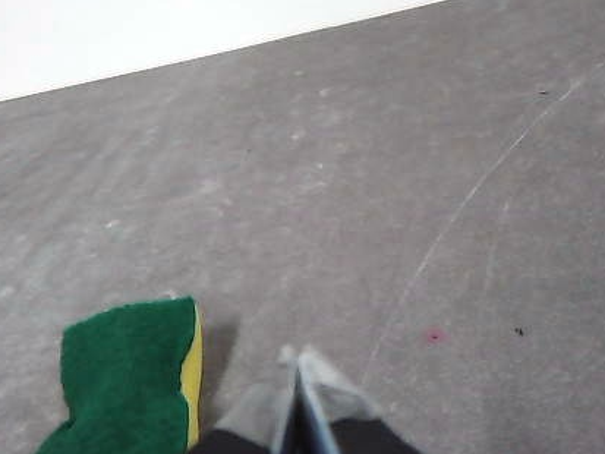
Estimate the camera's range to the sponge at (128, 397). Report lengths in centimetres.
It's about 27.3 centimetres away.
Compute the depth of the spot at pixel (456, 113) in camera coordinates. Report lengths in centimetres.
Approximately 49.1 centimetres.
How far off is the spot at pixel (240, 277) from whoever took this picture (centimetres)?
The spot at pixel (240, 277) sits about 38.5 centimetres away.
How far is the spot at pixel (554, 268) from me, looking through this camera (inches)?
12.7 inches.
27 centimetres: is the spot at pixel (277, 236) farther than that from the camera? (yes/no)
yes
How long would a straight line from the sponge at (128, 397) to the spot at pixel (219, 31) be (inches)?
Approximately 22.5 inches.
